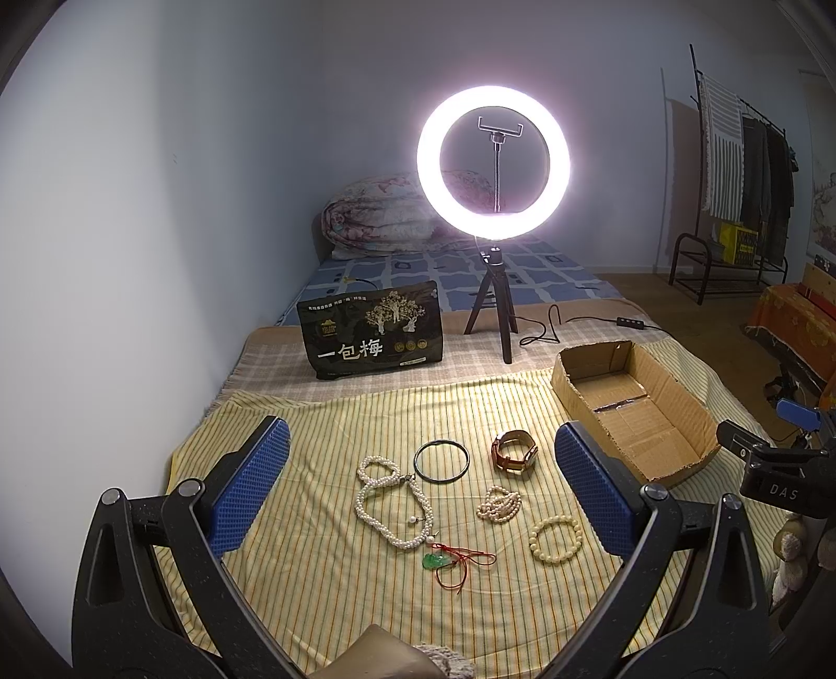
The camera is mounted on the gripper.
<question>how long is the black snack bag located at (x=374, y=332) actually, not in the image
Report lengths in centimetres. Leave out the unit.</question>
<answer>24.0</answer>
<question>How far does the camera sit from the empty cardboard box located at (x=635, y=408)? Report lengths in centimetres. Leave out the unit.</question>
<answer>41.0</answer>
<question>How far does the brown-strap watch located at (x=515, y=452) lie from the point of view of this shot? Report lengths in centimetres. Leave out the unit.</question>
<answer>38.3</answer>
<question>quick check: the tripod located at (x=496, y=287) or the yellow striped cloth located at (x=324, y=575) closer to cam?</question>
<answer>yellow striped cloth</answer>
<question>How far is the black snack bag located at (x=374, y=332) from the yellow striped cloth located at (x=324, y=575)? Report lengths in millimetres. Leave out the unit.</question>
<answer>385</answer>
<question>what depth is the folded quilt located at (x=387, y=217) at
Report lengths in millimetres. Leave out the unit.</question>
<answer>1229</answer>
